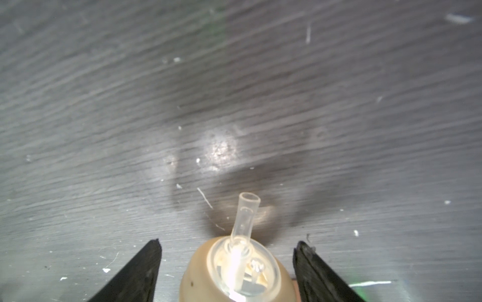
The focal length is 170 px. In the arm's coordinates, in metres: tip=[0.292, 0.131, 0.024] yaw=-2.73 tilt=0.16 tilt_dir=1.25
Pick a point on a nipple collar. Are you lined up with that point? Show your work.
Nipple collar: pixel (192, 276)
Where the gripper would land: (233, 249)
Gap right in the image ≈ -0.019 m
Gap up in the image ≈ -0.001 m
Image right, in the arm's axes = (cos(yaw), sin(yaw)) = (cos(-2.73), sin(-2.73)) = (-0.916, -0.400)
Image up, in the arm's axes = (-sin(yaw), cos(yaw)) = (0.400, -0.916)
Move = gap right × image right + gap up × image up = -0.019 × (-0.916, -0.400) + (-0.001) × (0.400, -0.916) = (0.017, 0.009) m
New position = tip + move = (0.292, 0.131) + (0.017, 0.009) = (0.309, 0.140) m
Distance to move = √(0.017² + 0.009²) = 0.019 m
Lined up (within 0.02 m)? 0.019 < 0.02, so yes
